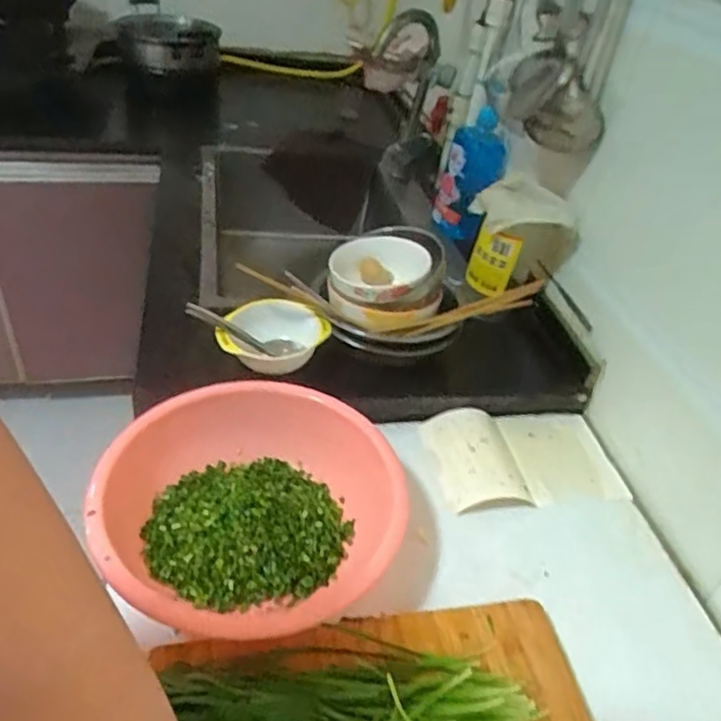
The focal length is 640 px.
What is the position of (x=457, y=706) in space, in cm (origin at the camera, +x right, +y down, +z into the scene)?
(7.7, 27.5, 50.8)

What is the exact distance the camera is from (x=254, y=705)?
0.493 m

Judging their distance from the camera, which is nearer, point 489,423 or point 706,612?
point 706,612

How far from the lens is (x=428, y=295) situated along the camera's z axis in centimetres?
82.2

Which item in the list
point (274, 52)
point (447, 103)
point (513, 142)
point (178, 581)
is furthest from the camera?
point (274, 52)

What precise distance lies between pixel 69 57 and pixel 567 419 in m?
1.524

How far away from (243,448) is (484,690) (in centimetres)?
37.4

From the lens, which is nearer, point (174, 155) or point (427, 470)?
point (427, 470)

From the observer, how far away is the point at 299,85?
5.805 feet

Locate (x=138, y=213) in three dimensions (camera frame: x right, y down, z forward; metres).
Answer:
(-0.509, -0.337, 1.464)

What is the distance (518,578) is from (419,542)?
0.365 feet

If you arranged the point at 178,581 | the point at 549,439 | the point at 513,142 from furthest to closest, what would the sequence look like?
1. the point at 513,142
2. the point at 549,439
3. the point at 178,581

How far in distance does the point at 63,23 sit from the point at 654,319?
1.601 metres

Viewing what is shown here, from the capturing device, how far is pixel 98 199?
1.494 m

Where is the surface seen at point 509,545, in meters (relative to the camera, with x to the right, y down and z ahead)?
(0.164, 0.204, 0.703)

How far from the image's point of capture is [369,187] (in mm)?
1392

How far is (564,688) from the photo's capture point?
562 millimetres

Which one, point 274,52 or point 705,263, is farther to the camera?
point 274,52

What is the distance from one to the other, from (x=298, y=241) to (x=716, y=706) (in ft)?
3.717

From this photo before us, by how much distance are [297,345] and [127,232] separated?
85.5cm

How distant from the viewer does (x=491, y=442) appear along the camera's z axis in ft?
2.627

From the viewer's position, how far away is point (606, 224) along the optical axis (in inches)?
31.41

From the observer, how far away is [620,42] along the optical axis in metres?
0.635
